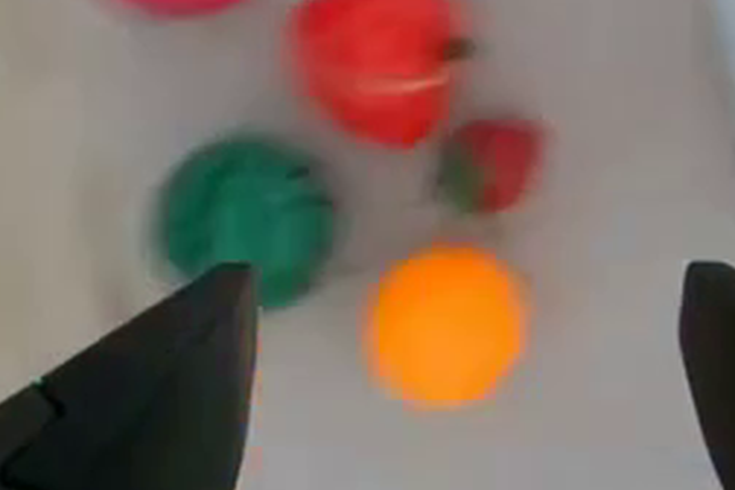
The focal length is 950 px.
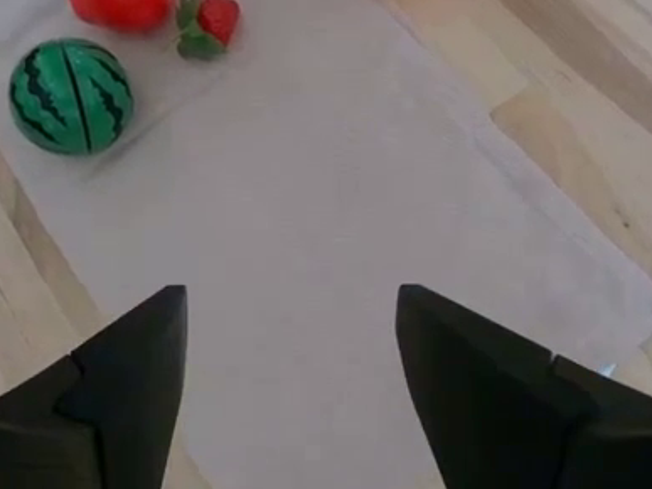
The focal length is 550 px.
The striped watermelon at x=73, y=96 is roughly 6.0 cm across.
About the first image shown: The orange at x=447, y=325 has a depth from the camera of 30.8 cm.
